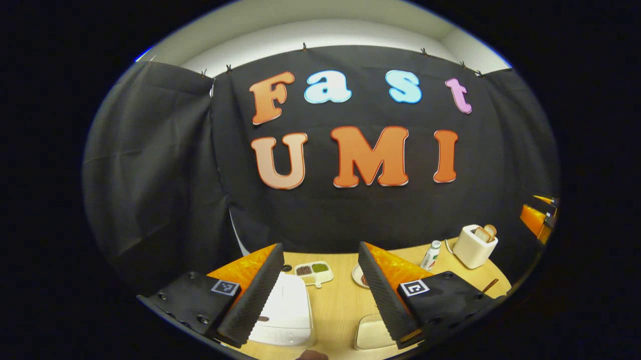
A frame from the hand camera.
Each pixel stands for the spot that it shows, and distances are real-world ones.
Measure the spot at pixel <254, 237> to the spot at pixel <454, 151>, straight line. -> ~52.5 in
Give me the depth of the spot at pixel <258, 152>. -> ~32.6 in
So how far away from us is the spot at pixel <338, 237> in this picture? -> ~31.8 in
